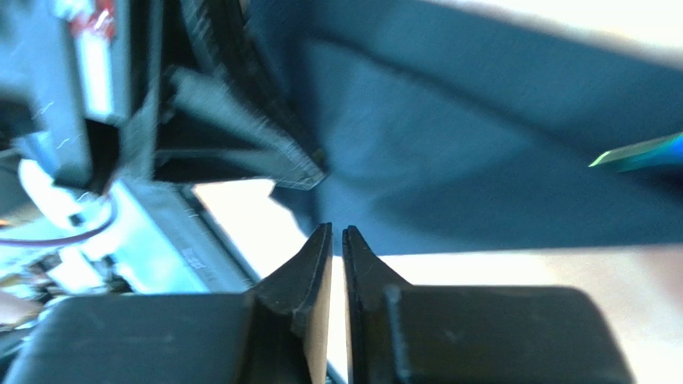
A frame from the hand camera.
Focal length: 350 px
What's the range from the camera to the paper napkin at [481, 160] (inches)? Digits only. 5.0
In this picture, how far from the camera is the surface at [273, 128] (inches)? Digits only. 5.5
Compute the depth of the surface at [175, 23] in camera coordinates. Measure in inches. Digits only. 3.9
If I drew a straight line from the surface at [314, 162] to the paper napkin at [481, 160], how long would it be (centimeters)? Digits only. 7.5
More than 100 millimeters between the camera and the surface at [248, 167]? yes
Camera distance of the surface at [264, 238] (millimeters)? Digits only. 269
